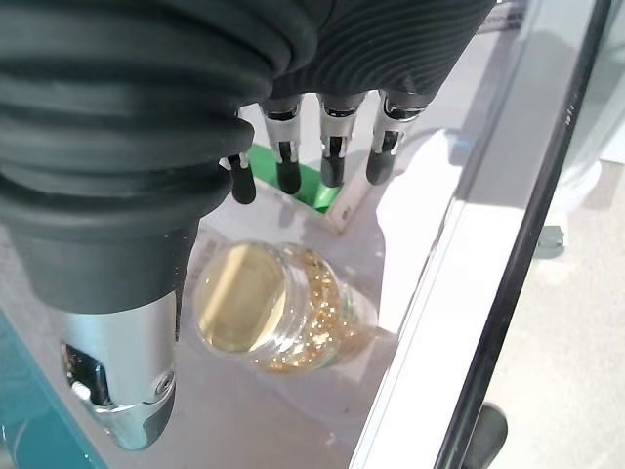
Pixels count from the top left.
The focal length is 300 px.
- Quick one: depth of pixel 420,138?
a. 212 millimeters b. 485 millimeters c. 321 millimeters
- a
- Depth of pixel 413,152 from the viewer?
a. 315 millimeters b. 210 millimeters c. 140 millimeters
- b
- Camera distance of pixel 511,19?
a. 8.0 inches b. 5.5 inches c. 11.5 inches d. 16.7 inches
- a
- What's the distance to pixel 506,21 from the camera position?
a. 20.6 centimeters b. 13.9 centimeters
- a
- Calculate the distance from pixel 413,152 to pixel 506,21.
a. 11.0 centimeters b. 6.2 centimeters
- a
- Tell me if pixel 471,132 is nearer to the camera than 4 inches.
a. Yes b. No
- b
